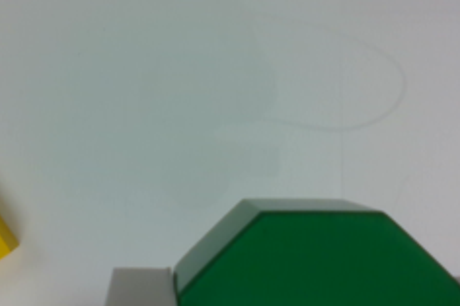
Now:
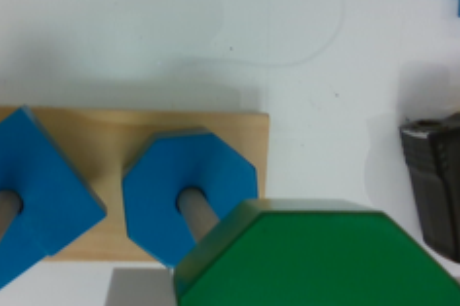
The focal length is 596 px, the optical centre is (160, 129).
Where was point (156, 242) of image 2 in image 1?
out of view
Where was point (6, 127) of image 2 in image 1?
out of view
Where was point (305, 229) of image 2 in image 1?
on the gripper
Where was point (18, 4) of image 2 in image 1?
hidden
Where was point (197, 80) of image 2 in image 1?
out of view
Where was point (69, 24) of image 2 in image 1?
hidden
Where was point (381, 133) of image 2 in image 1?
out of view
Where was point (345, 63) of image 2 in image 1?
out of view
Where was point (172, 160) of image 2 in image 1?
out of view
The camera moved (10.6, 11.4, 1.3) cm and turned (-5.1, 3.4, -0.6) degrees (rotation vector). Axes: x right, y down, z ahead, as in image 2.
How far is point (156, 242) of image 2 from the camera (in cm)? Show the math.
In image 1: out of view, so can't triangulate
Depth by eye ~ 30.7 cm
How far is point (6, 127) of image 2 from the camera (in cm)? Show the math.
In image 1: out of view, so can't triangulate
Depth by eye ~ 28.8 cm
